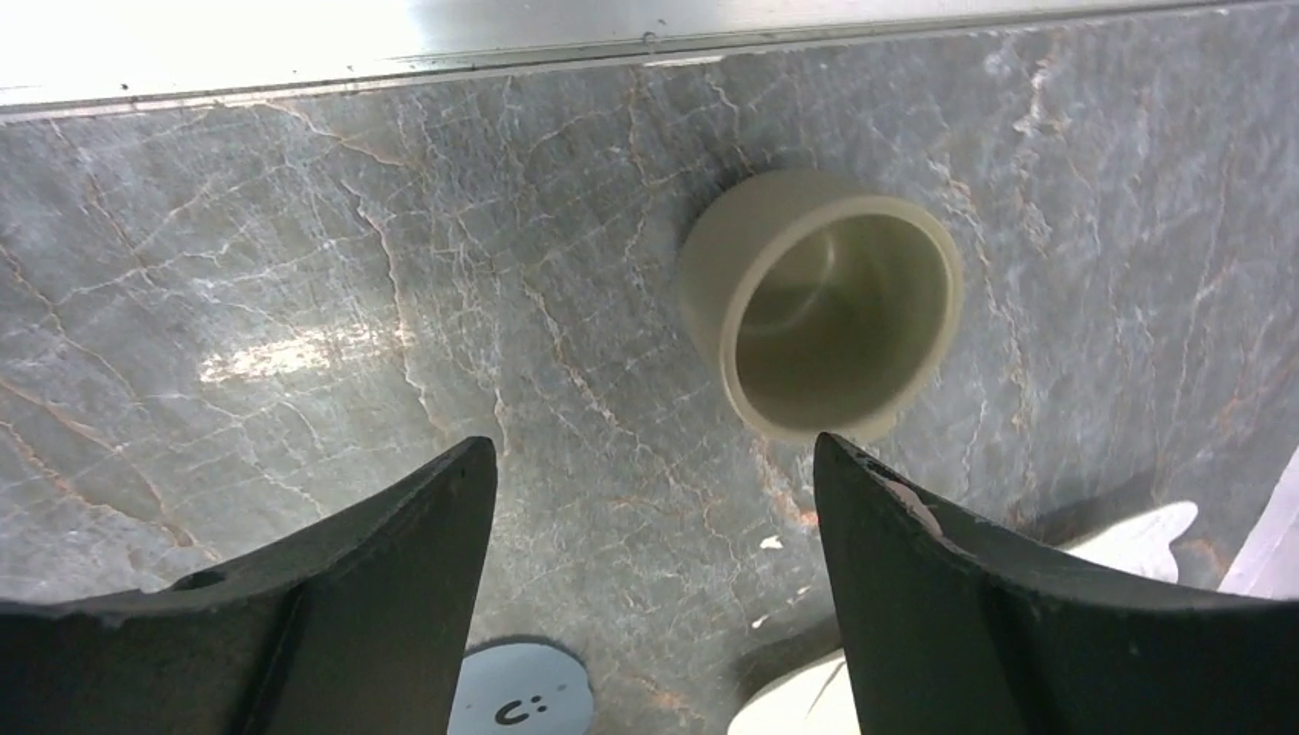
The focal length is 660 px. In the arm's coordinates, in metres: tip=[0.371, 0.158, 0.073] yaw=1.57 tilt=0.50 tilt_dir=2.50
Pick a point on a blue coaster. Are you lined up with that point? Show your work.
Blue coaster: pixel (526, 685)
Where the gripper would land: (587, 339)
Offset right in the picture ~ -0.033 m
Offset up in the picture ~ -0.151 m
Picture right, in the arm's axes = (cos(yaw), sin(yaw)) = (cos(1.57), sin(1.57)) = (0.001, 1.000)
Picture up, in the arm's axes = (-sin(yaw), cos(yaw)) = (-1.000, 0.001)
Move = offset right * picture right + offset up * picture up = -0.033 * (0.001, 1.000) + (-0.151) * (-1.000, 0.001) = (0.151, -0.033) m
Target = tip + move = (0.371, 0.158) + (0.151, -0.033) = (0.522, 0.125) m
Length of the move = sqrt(0.151**2 + (-0.033)**2) = 0.155 m
Lined up (within 0.02 m)? 0.155 >= 0.02, so no
